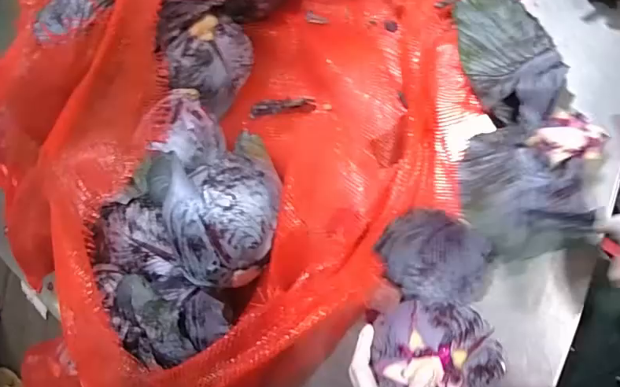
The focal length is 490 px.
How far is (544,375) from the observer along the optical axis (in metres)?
0.47

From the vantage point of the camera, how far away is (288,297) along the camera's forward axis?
57.2cm

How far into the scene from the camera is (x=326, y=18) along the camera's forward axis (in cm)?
70.6

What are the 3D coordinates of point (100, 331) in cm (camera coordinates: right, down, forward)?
(-27.8, 16.8, 55.9)

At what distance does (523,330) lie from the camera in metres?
0.50

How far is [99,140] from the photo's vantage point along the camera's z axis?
62.8 centimetres

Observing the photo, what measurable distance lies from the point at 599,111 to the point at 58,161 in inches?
28.68

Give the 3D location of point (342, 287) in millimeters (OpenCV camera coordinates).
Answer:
(36, 108, 556)

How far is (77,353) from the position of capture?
589 mm

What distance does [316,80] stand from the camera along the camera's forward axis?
0.68m

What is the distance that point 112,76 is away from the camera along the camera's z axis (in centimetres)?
58.2

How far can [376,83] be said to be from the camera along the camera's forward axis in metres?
0.64

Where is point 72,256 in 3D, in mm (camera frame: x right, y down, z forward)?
(-320, 81, 578)
